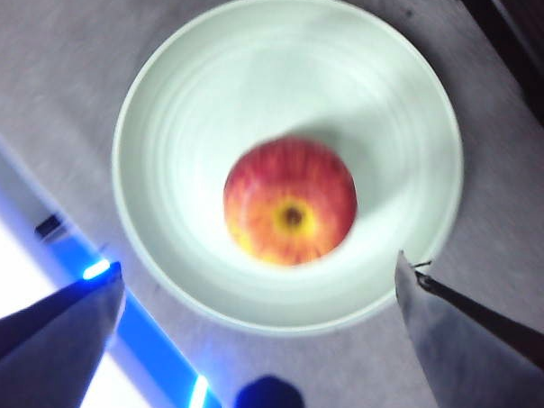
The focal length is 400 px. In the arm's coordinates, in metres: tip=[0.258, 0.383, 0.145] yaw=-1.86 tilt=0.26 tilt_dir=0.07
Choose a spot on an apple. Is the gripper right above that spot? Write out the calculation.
Apple: at (290, 205)
Going straight down, the gripper lands at: (274, 230)
Error right in the picture ≈ 0.007 m
Error up in the picture ≈ 0.014 m
Picture right, in the arm's axes = (cos(yaw), sin(yaw)) = (cos(-1.86), sin(-1.86)) = (-0.285, -0.958)
Picture up, in the arm's axes = (-sin(yaw), cos(yaw)) = (0.958, -0.285)
Move = error right × picture right + error up × picture up = 0.007 × (-0.285, -0.958) + 0.014 × (0.958, -0.285) = (0.011, -0.011) m
Target = tip + move = (0.258, 0.383) + (0.011, -0.011) = (0.269, 0.372) m
Distance to move = √(0.011² + (-0.011)²) = 0.016 m
Lined up (within 0.02 m)? 0.016 < 0.02, so yes
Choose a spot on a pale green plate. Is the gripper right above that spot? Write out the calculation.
Pale green plate: at (265, 67)
Going straight down, the gripper lands at: (274, 230)
Error right in the picture ≈ -0.010 m
Error up in the picture ≈ 0.089 m
Picture right, in the arm's axes = (cos(yaw), sin(yaw)) = (cos(-1.86), sin(-1.86)) = (-0.285, -0.958)
Picture up, in the arm's axes = (-sin(yaw), cos(yaw)) = (0.958, -0.285)
Move = error right × picture right + error up × picture up = -0.010 × (-0.285, -0.958) + 0.089 × (0.958, -0.285) = (0.088, -0.016) m
Target = tip + move = (0.258, 0.383) + (0.088, -0.016) = (0.346, 0.367) m
Distance to move = √(0.088² + (-0.016)²) = 0.089 m
Lined up (within 0.02 m)? 0.089 ≥ 0.02, so no
